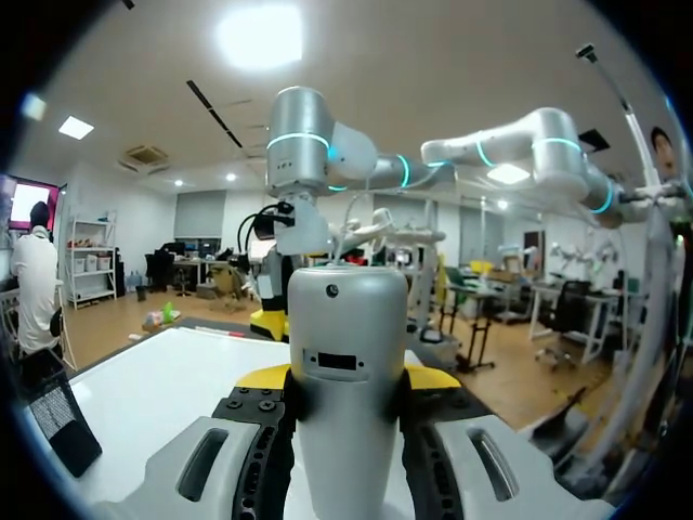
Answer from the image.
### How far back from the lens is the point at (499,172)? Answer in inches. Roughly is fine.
Roughly 119 in.

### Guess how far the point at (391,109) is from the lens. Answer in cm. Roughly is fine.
Approximately 212 cm.

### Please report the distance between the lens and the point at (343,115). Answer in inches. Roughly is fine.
I'd estimate 91 in.

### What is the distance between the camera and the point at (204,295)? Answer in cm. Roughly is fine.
About 385 cm from the camera.

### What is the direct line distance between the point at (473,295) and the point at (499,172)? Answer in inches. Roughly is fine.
It's about 104 in.

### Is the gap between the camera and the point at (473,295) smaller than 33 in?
no

